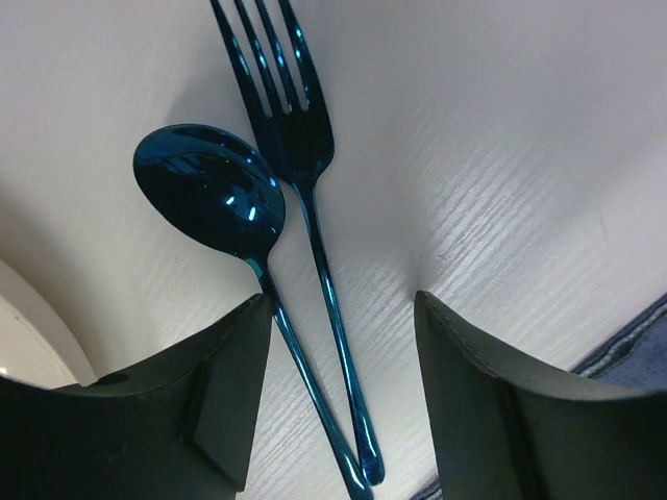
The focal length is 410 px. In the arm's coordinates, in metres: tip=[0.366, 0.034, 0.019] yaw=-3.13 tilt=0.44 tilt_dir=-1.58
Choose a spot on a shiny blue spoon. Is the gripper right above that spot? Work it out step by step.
Shiny blue spoon: at (208, 197)
Going straight down, the gripper lands at: (341, 299)
Gap right in the picture ~ -0.038 m
Gap up in the picture ~ 0.045 m
Picture right, in the arm's axes = (cos(yaw), sin(yaw)) = (cos(-3.13), sin(-3.13)) = (-1.000, -0.012)
Picture up, in the arm's axes = (-sin(yaw), cos(yaw)) = (0.012, -1.000)
Move = gap right * picture right + gap up * picture up = -0.038 * (-1.000, -0.012) + 0.045 * (0.012, -1.000) = (0.039, -0.045) m
Goal = tip + move = (0.366, 0.034) + (0.039, -0.045) = (0.405, -0.011) m
Length of the move = sqrt(0.039**2 + (-0.045)**2) = 0.060 m
Lined up (within 0.02 m)? 0.060 >= 0.02, so no
